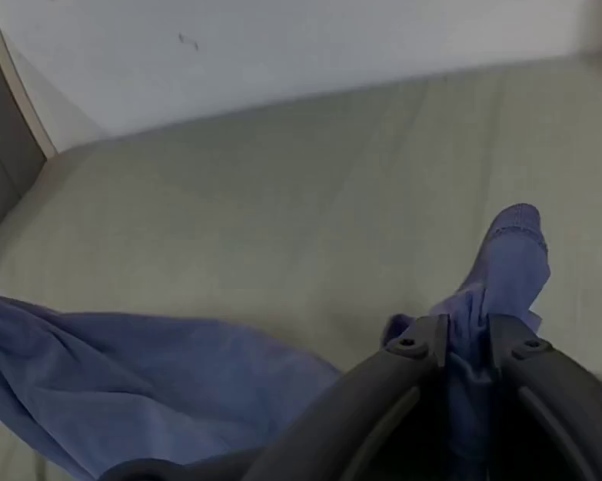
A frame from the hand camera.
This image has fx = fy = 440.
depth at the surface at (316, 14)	78.1 cm
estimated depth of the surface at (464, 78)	73.0 cm
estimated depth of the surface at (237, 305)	50.9 cm
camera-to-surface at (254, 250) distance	56.8 cm
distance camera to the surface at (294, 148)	72.6 cm
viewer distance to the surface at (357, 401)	8.1 cm
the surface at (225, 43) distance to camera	87.1 cm
